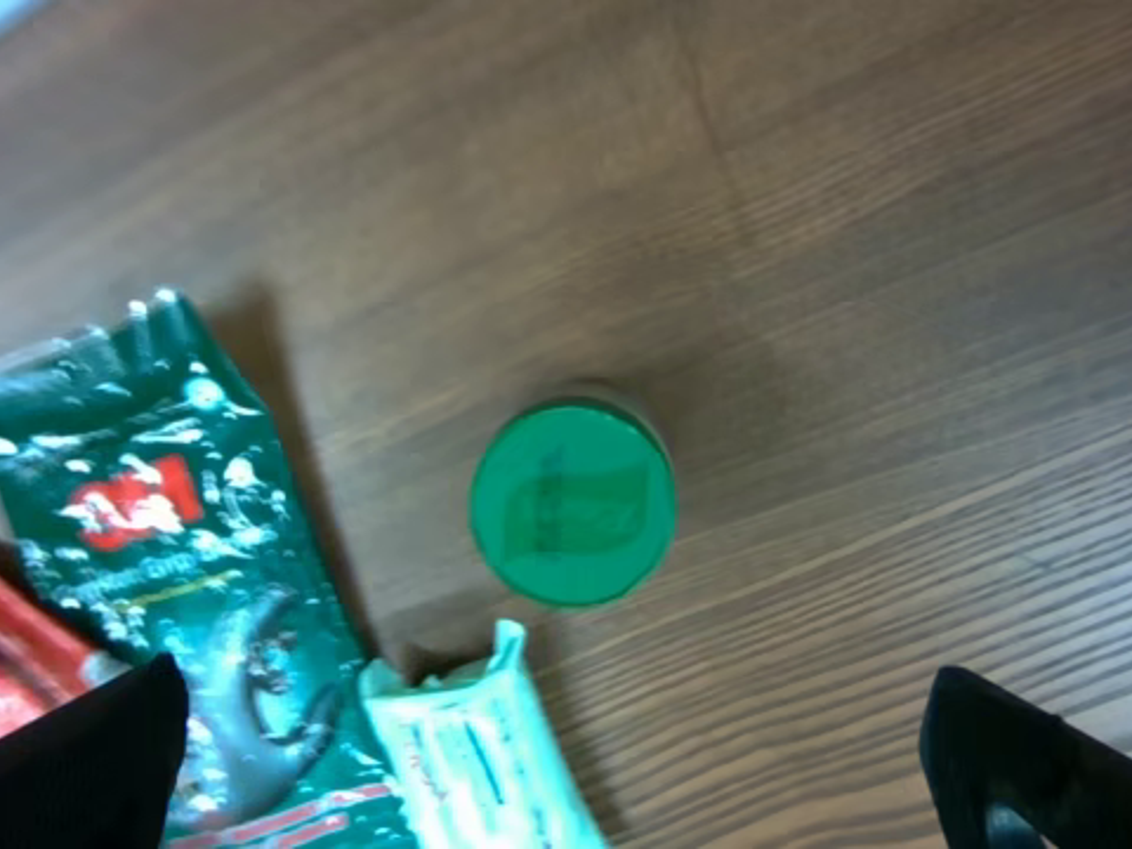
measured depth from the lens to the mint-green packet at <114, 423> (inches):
12.8
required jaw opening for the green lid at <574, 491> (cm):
6.4
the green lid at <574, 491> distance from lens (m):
0.241
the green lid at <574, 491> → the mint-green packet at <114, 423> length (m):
0.213
